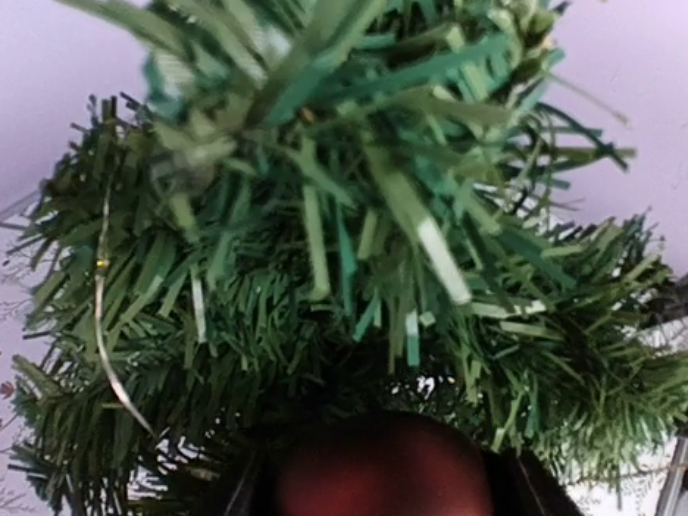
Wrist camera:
the spot at pixel (x=88, y=430) camera range (millimetres) ... 105
the spot at pixel (x=500, y=454) camera range (millimetres) ... 89
the spot at pixel (x=427, y=418) camera range (millimetres) ... 87
the spot at pixel (x=94, y=437) camera range (millimetres) ... 105
